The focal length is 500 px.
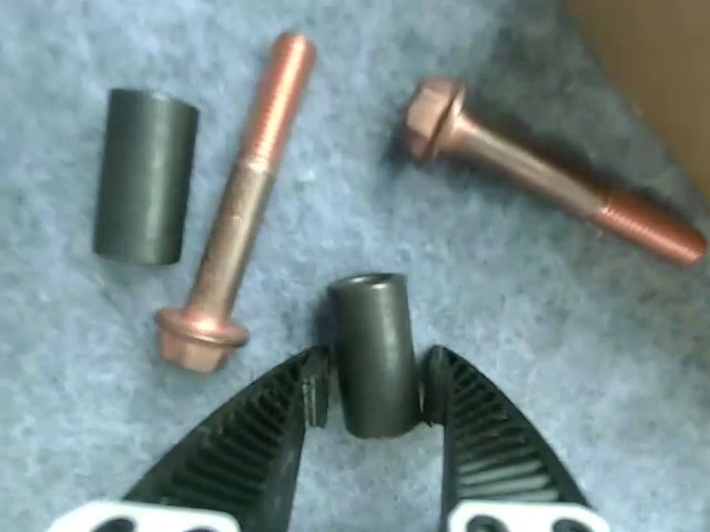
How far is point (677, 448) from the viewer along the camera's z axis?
4.89 inches

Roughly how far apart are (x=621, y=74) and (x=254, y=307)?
97 mm

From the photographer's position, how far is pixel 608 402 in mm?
123

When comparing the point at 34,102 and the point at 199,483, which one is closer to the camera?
the point at 199,483

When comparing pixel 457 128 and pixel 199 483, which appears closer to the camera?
pixel 199 483

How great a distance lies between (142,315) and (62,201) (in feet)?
0.104

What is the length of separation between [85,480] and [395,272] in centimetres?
9.3

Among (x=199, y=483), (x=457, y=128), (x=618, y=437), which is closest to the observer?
(x=199, y=483)

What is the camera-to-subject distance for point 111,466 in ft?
0.407

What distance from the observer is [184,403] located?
12.2 cm

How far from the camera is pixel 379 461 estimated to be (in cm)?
12.5

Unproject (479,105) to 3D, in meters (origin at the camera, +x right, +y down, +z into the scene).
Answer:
(0.025, -0.036, 0.113)

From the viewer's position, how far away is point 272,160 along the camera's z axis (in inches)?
4.23

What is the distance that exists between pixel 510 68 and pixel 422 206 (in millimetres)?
36

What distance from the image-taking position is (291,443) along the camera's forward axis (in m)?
0.098

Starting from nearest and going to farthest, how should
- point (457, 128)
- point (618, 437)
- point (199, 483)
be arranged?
point (199, 483)
point (457, 128)
point (618, 437)

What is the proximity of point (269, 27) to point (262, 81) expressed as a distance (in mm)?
14

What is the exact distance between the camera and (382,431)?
105 mm

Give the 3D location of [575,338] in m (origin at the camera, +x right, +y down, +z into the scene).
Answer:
(0.050, 0.017, 0.120)

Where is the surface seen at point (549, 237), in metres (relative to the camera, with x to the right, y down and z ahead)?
(0.042, -0.007, 0.117)

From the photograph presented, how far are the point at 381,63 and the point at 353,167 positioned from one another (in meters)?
0.024

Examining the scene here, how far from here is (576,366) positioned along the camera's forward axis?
4.78 inches

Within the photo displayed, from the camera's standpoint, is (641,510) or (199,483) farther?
(641,510)
